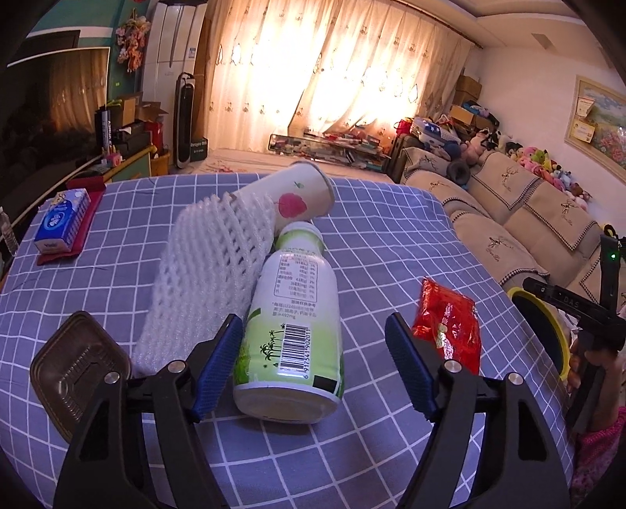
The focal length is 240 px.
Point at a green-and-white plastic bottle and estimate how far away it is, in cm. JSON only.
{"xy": [290, 363], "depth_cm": 8.9}
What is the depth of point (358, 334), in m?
0.171
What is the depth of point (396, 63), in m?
1.868
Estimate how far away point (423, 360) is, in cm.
7.2
